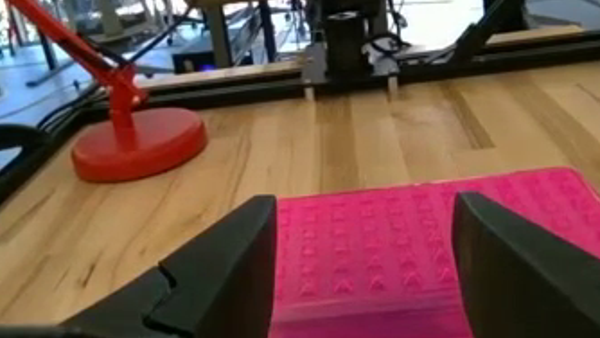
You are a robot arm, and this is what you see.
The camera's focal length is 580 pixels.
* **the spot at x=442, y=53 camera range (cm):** 76.6
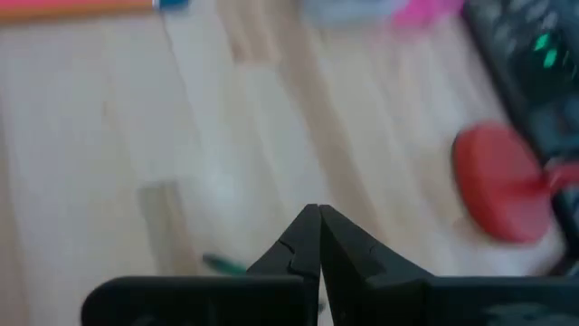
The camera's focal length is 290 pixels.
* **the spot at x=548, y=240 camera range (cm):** 36.7
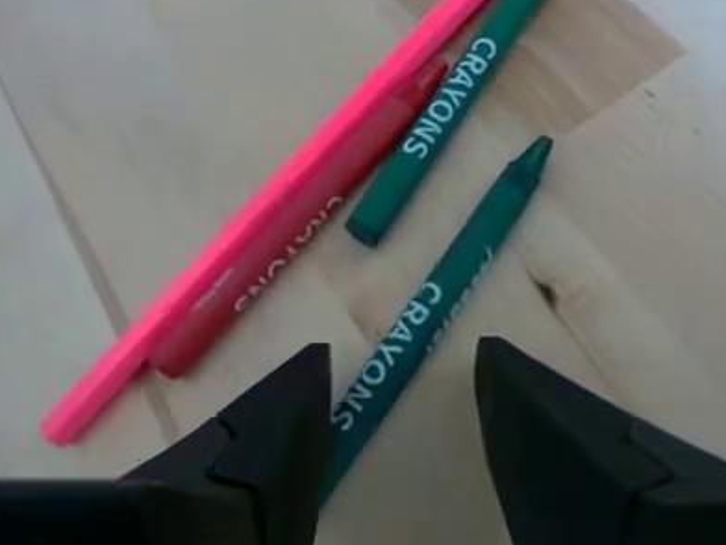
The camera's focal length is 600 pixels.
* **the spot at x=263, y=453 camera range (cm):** 6.6
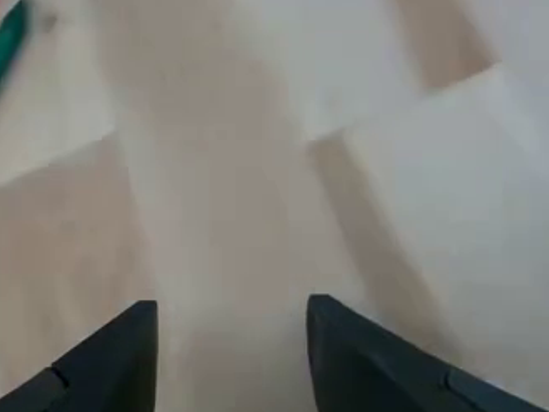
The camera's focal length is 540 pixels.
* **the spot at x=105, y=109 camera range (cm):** 13.1
